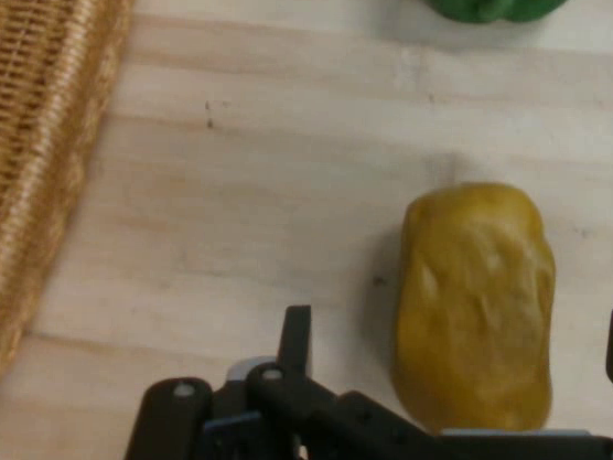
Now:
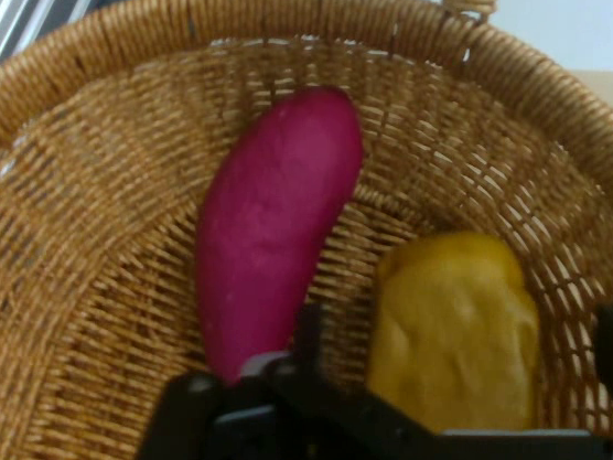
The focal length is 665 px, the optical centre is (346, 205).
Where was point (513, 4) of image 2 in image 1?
out of view
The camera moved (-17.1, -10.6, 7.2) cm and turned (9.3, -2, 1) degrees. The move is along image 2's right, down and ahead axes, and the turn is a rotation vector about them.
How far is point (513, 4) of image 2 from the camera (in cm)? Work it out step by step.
Match in image 1: out of view, so can't triangulate
Depth by eye ≈ 31.8 cm
